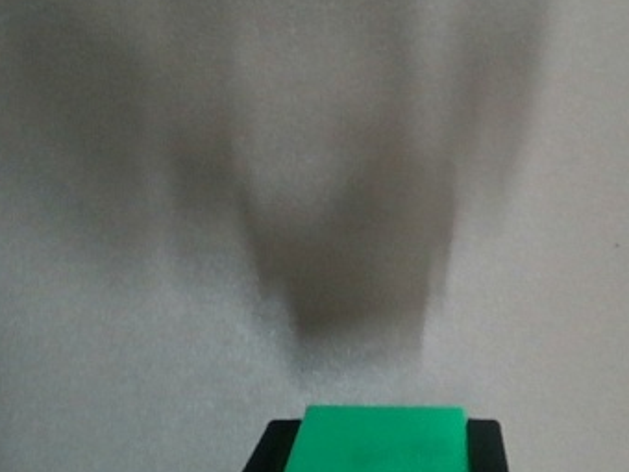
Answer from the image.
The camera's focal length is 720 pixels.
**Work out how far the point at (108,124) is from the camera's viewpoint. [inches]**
Roughly 6.8 inches from the viewpoint.

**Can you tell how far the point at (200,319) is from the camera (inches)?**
Roughly 7.6 inches from the viewpoint.

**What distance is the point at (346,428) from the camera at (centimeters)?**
It's 14.7 centimeters away.

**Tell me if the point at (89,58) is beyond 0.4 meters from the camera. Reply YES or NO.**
NO

